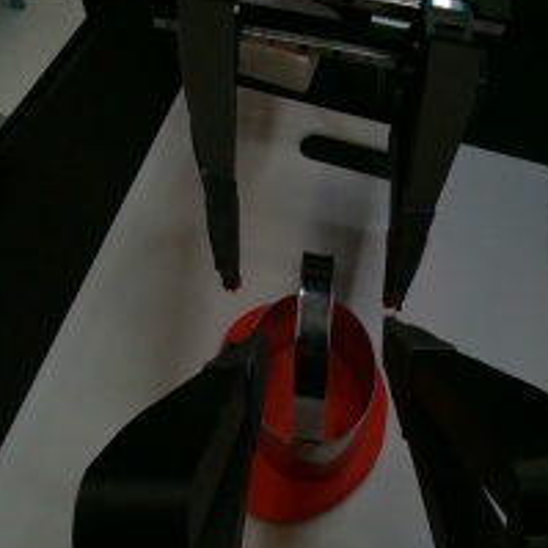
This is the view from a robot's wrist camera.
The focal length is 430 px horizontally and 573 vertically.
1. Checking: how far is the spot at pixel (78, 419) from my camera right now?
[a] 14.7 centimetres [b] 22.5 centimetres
[b]
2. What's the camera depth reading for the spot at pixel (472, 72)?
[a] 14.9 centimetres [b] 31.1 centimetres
[a]
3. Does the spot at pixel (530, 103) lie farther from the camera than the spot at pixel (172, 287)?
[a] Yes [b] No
[a]
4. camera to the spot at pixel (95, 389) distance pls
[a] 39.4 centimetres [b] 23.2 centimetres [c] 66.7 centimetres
[b]
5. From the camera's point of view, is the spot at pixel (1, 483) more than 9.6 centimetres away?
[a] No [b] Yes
[b]
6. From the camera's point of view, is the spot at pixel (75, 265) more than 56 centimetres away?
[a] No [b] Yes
[a]
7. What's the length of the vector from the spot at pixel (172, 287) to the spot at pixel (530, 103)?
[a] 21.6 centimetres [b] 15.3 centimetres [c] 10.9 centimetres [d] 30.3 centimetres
[d]
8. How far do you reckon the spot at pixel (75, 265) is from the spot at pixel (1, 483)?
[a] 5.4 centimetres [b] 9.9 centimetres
[b]
